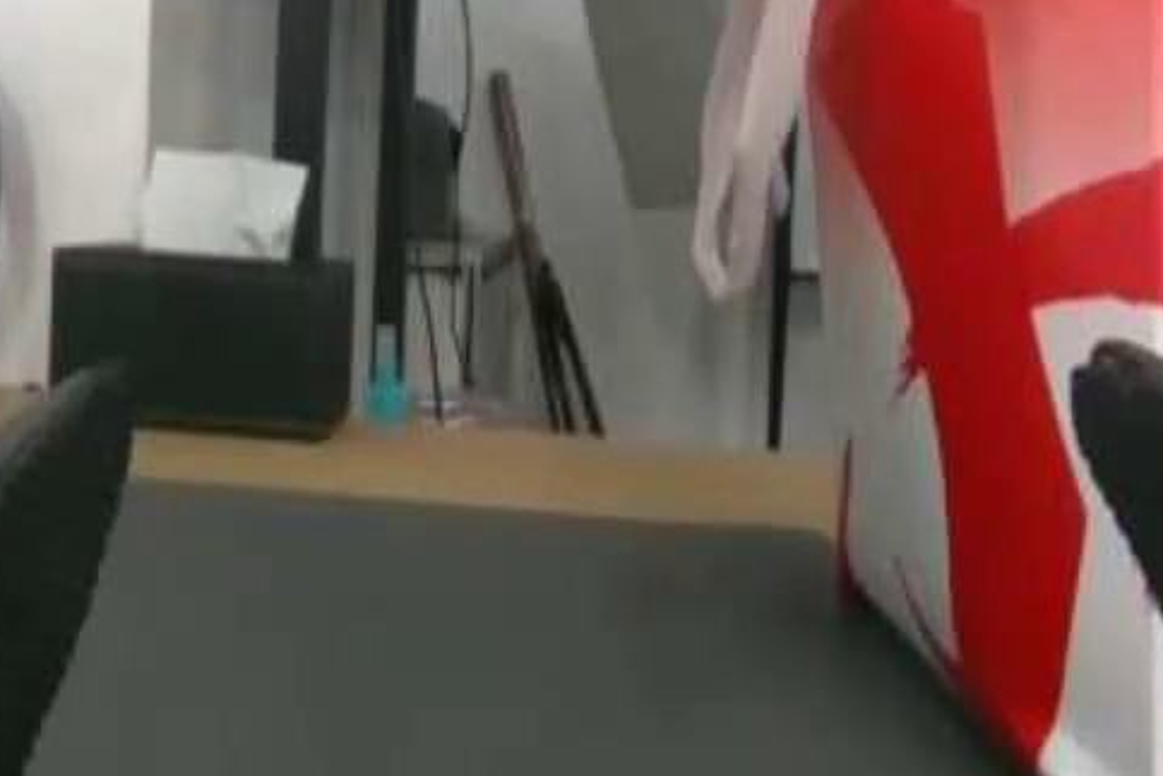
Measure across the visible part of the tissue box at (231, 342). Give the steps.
Real size ≈ 21.7 cm
Opposite edges: (50, 329), (352, 352)
Size in the image = √((352 − 50)² + (352 − 329)²) = 303 px
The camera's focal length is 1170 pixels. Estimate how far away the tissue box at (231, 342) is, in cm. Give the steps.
Depth = focal length × real size / size in the image = 1170 × 21.7 / 303 = 83.8 cm
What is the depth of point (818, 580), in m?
0.615
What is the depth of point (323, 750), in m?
0.393
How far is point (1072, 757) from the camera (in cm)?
35.8
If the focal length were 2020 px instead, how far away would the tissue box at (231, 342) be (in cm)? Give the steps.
Depth = focal length × real size / size in the image = 2020 × 21.7 / 303 = 144.7 cm
